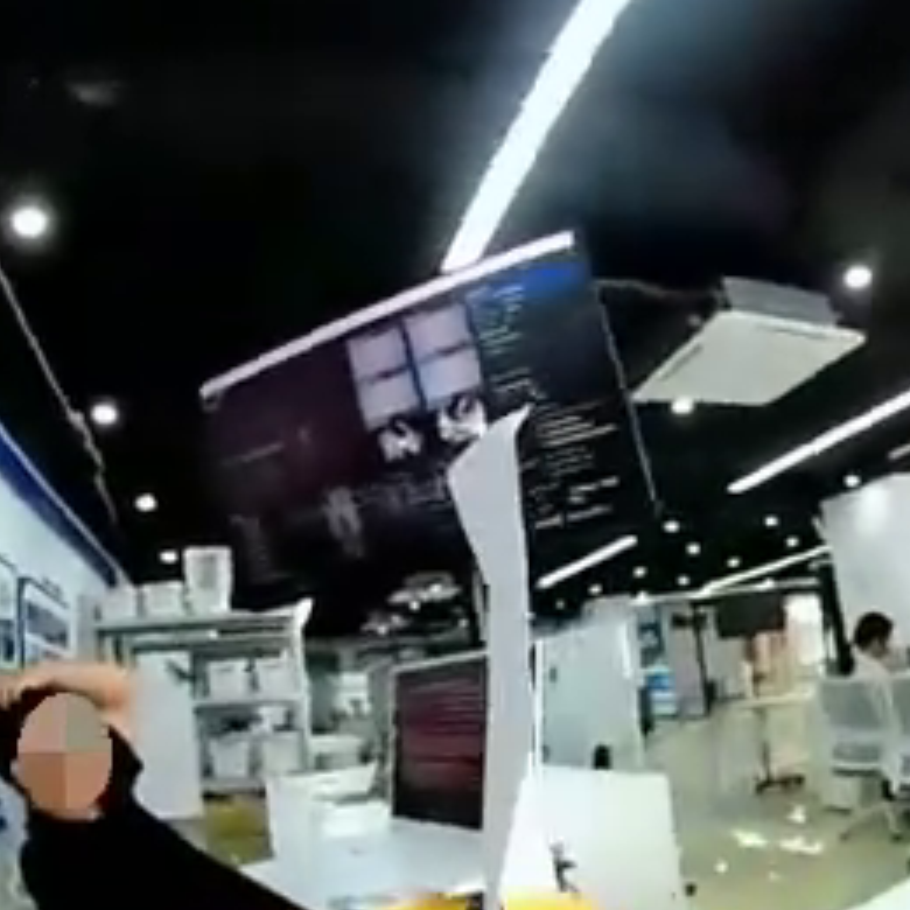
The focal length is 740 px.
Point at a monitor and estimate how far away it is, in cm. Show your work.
Position in the image: (334, 432)
Opposite edges: (379, 305), (454, 571)
Size in pixels = √((454 − 379)² + (571 − 305)²) = 276 px
Real size ≈ 35.2 cm
Distance = focal length × real size / size in pixels = 740 × 35.2 / 276 = 94.4 cm
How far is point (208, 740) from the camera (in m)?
4.602
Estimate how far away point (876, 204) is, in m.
2.543
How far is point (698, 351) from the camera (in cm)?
321.4
